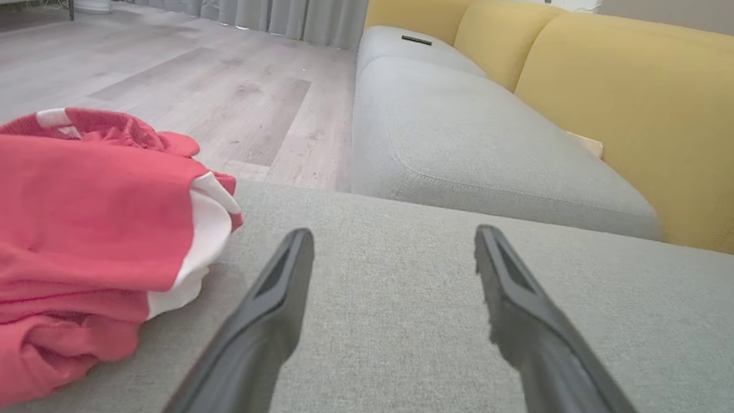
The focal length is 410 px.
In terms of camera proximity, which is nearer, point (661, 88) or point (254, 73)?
point (661, 88)

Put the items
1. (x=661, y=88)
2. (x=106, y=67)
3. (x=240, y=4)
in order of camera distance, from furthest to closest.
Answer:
(x=240, y=4), (x=106, y=67), (x=661, y=88)

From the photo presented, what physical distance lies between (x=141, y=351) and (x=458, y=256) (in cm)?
26.3

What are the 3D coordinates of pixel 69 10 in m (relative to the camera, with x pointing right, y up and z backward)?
(-1.978, 1.306, -2.730)

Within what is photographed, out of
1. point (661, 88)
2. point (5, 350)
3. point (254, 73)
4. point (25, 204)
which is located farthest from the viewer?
point (254, 73)

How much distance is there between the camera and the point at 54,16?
2519 mm

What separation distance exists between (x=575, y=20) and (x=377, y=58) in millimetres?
721

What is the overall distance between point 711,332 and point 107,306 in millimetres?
471

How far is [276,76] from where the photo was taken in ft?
7.665

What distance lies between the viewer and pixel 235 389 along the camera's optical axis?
66mm

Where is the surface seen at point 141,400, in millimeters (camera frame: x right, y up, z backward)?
(-118, -102, -217)

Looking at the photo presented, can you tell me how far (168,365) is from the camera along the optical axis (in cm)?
23.6

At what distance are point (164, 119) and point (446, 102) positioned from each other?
1.059 m

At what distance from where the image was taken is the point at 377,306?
0.996ft

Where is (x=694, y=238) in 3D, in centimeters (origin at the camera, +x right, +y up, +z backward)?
(62.1, -6.1, -72.1)

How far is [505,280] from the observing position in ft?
0.273

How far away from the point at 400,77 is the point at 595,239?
0.870 metres

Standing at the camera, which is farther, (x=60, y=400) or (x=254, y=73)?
(x=254, y=73)

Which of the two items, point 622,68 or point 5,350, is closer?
point 5,350

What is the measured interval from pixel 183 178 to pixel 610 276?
1.318 ft

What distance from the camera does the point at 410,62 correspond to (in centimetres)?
145.2

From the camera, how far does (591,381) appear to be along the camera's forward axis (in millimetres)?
61

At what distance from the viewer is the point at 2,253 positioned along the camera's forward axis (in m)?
0.190
